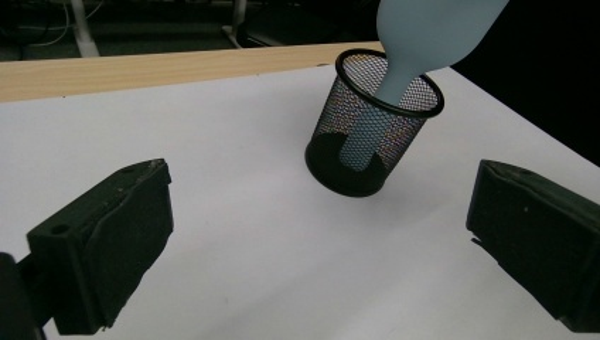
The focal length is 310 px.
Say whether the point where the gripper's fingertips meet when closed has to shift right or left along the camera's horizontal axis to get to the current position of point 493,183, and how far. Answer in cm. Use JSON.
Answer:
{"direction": "right", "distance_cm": 4.2}

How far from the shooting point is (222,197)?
0.243 m

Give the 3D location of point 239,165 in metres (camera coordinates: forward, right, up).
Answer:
(0.271, -0.053, 0.005)

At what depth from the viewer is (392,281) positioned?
0.231m

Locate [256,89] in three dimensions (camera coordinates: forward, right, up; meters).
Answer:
(0.358, -0.050, 0.093)

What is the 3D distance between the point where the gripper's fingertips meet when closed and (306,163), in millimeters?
183

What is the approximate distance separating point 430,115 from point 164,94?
251mm

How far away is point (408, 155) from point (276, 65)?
0.761ft

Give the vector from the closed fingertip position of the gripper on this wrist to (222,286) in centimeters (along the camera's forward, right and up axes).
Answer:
(8.4, -5.9, -7.3)

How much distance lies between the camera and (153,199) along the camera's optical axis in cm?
7.6

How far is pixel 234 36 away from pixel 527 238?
1.881m

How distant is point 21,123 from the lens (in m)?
0.240

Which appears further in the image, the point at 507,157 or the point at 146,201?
the point at 507,157

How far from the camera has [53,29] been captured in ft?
4.607

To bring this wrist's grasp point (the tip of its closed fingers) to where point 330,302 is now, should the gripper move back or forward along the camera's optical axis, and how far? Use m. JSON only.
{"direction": "forward", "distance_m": 0.095}

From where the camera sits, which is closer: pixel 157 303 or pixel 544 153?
pixel 157 303

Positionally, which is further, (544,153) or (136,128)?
(544,153)

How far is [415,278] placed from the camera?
238 millimetres

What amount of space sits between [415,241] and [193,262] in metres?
0.180

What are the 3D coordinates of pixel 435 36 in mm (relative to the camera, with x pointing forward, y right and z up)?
(203, 90, 89)

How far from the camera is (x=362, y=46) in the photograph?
0.582 m

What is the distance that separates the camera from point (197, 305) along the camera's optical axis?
0.603ft

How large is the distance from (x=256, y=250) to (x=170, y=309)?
0.065 metres

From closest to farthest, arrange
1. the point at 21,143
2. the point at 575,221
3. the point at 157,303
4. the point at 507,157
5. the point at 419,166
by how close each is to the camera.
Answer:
the point at 575,221 → the point at 157,303 → the point at 21,143 → the point at 419,166 → the point at 507,157

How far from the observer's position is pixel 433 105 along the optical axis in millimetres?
246

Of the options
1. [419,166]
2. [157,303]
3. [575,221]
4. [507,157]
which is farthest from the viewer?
[507,157]

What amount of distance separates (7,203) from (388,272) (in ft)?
0.869
